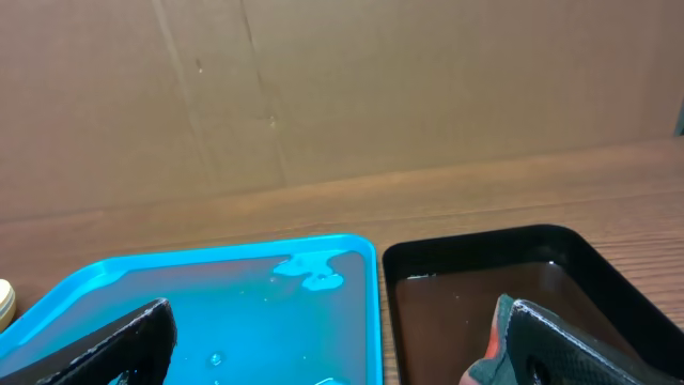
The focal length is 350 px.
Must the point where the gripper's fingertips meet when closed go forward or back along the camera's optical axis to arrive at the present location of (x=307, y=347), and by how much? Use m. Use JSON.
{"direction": "forward", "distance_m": 0.214}

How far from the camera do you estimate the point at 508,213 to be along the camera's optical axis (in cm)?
44.7

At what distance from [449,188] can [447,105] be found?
0.474 feet

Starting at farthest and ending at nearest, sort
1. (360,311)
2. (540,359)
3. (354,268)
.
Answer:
(354,268) → (360,311) → (540,359)

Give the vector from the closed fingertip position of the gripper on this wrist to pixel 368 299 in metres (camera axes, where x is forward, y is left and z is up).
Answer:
(0.251, -0.029, -0.074)

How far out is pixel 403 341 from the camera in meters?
0.30

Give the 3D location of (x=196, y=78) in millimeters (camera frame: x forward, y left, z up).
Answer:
(587, 243, 191)

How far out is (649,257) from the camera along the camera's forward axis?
0.34 m

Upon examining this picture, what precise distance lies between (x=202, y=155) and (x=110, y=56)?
0.22 m

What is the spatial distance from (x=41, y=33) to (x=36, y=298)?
17.07 inches

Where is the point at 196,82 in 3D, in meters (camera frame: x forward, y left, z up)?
(0.589, 0.244, 0.184)

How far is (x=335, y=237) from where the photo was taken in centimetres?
43.5

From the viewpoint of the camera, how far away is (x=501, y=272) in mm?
353

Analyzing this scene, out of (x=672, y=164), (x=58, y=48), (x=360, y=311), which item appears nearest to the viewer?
(x=360, y=311)

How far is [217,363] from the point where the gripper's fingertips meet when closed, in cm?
26.9

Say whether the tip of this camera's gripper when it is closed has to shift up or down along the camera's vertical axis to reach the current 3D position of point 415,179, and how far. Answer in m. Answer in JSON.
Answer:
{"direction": "up", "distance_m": 0.055}

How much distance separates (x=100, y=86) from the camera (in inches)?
23.77

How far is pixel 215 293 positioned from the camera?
40.0 cm

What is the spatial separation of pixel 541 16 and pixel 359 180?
1.221 ft

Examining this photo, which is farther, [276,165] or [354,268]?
[276,165]

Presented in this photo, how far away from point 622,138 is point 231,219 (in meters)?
0.67

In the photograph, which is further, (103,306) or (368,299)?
(103,306)

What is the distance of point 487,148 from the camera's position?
600mm

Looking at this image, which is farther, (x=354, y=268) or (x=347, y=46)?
(x=347, y=46)

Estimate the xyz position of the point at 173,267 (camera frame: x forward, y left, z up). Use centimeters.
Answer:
(46.2, 22.1, -10.3)

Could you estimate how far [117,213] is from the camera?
67.3cm
